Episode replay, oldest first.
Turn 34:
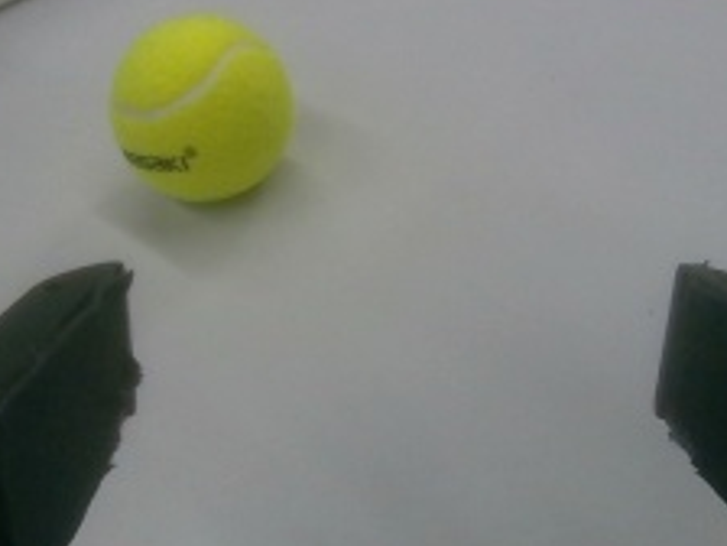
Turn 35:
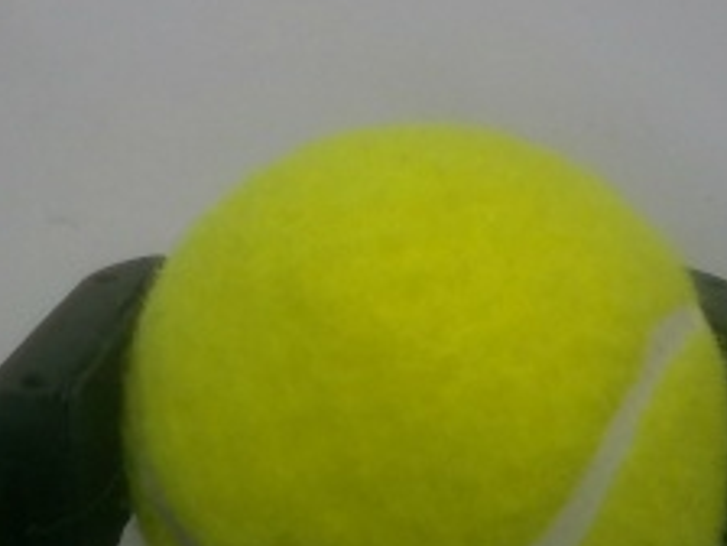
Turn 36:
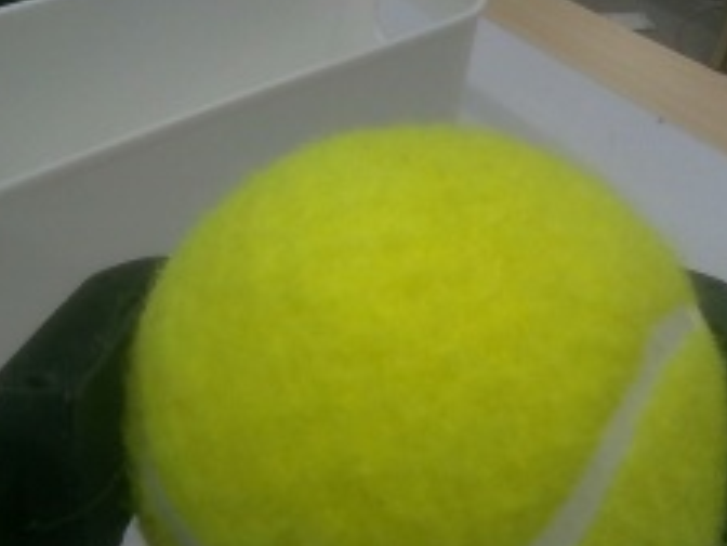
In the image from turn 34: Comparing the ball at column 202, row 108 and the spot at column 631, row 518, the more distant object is the ball at column 202, row 108.
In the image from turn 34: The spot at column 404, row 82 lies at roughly 32 cm from the camera.
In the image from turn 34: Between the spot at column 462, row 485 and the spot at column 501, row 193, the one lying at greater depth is the spot at column 501, row 193.
